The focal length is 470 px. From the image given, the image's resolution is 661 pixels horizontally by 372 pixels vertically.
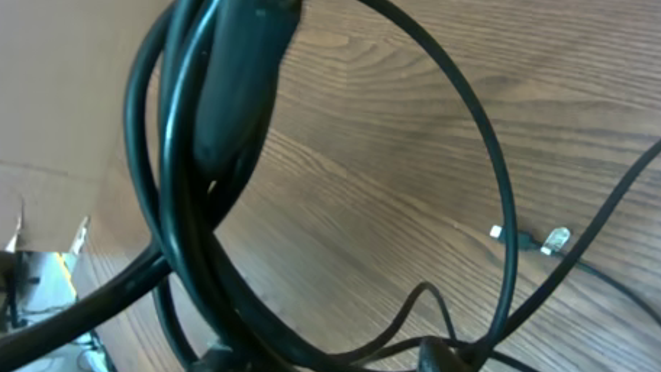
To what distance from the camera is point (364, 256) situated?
1.404 feet

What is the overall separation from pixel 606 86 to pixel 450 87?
122 mm

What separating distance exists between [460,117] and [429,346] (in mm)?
325

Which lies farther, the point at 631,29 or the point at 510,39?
the point at 510,39

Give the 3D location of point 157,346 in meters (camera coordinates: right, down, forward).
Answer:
(-0.233, 0.217, 0.638)

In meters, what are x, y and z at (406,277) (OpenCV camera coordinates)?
(0.064, 0.077, 0.394)

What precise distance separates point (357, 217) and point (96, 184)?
0.629 m

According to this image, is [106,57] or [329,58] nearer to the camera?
[329,58]

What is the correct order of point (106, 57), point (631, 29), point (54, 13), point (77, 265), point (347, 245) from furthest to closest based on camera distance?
point (77, 265) → point (106, 57) → point (54, 13) → point (347, 245) → point (631, 29)

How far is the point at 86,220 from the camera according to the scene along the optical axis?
0.883 meters

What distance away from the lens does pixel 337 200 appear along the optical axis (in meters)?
0.464

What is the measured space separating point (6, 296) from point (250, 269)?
4.068 m

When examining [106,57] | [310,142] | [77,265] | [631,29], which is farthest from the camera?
[77,265]

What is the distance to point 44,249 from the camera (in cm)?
85.5

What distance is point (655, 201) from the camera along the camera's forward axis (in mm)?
283

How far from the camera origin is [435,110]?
0.404 metres

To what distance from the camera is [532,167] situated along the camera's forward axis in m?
0.339

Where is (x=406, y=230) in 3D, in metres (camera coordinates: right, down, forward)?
(0.066, 0.039, 0.404)

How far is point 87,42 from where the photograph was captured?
77.8 cm

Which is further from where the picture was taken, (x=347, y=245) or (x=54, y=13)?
(x=54, y=13)

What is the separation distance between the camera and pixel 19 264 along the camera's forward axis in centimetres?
369.5

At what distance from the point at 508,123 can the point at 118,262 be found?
649mm

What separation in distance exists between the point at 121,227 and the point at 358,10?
21.08 inches
